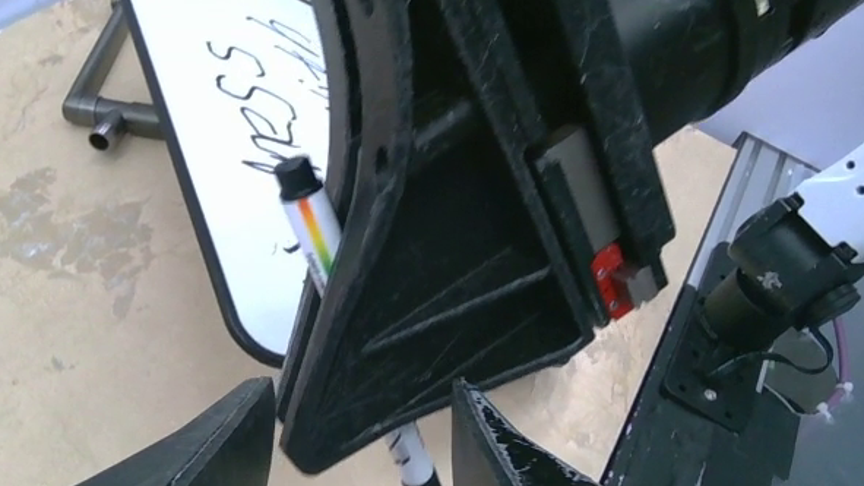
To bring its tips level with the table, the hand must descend 0.292 metres.
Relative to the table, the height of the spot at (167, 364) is 0.000 metres.
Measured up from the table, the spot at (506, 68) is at 0.359 metres.
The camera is 0.428 metres above the table.
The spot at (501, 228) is 0.321 metres above the table.
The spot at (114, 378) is 0.000 metres above the table.
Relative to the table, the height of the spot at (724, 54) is 0.357 metres.
